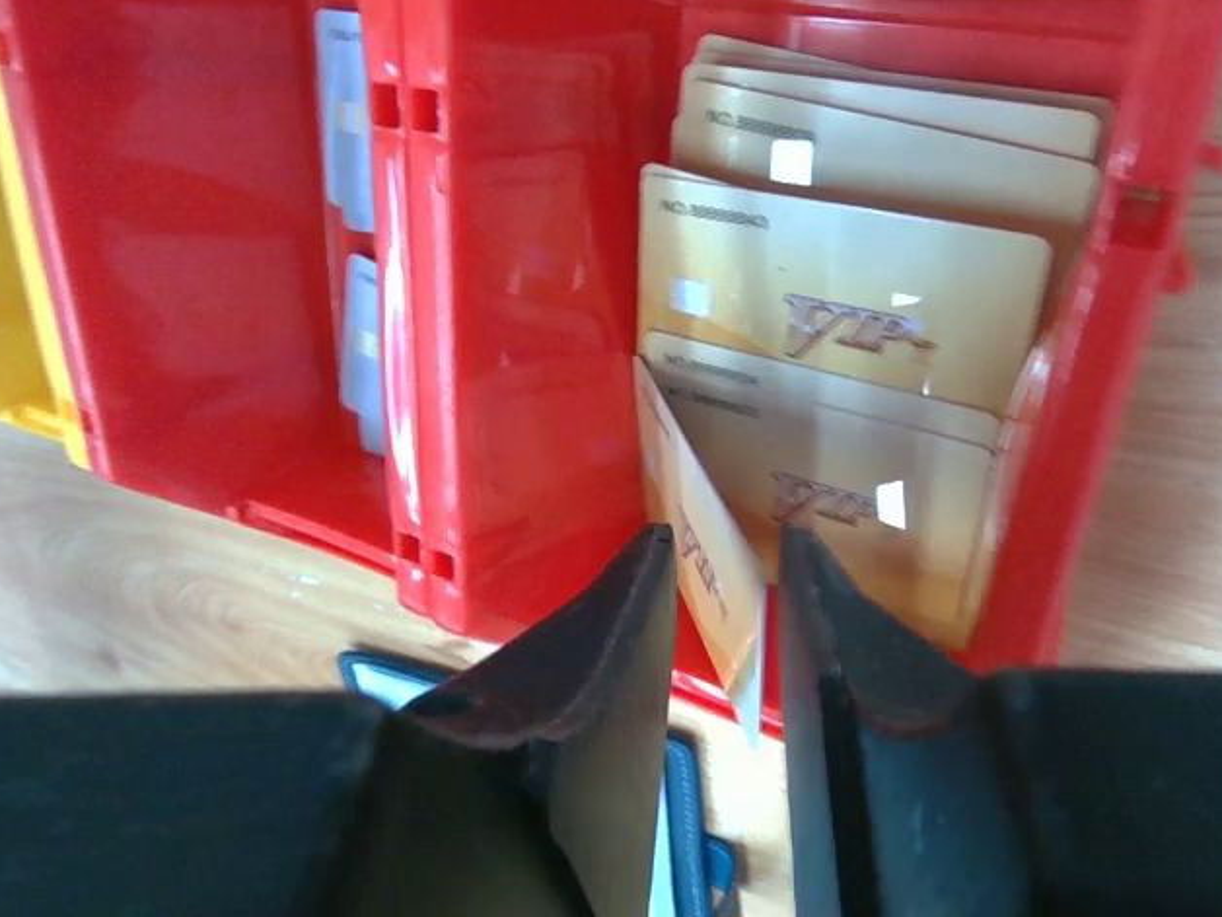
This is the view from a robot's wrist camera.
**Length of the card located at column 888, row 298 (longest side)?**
87 mm

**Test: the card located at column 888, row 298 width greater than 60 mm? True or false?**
false

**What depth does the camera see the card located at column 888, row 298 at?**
172 mm

